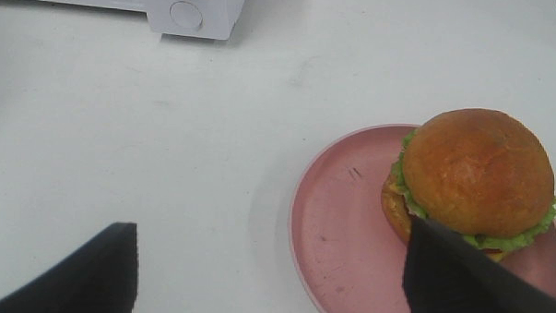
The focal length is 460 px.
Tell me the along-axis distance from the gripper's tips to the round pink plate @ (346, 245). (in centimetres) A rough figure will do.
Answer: 21 centimetres.
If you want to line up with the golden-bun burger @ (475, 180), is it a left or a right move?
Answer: Right.
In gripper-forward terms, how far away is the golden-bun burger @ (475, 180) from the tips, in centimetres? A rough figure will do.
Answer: 16 centimetres.
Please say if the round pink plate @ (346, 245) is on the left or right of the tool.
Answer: Right.
